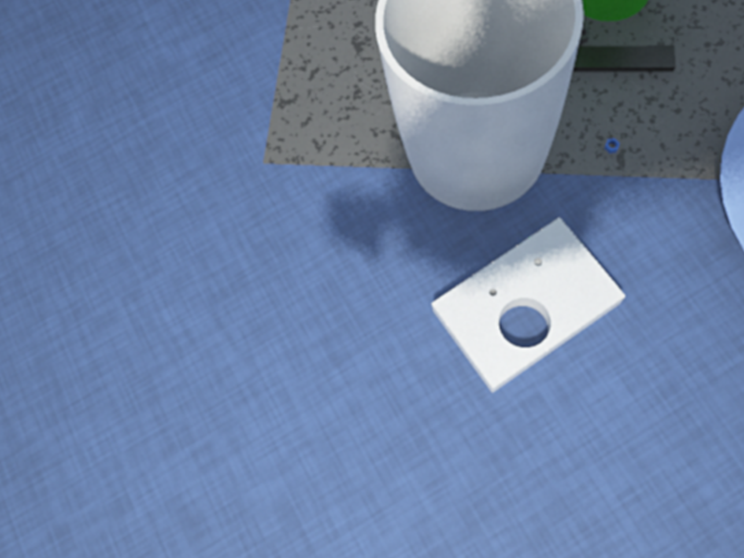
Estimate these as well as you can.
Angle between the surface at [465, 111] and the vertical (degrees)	1 deg
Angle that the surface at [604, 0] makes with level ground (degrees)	90 deg
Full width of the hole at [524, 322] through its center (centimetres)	3.7 cm
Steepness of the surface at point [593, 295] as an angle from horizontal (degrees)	0 deg
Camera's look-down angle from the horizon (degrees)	69 deg
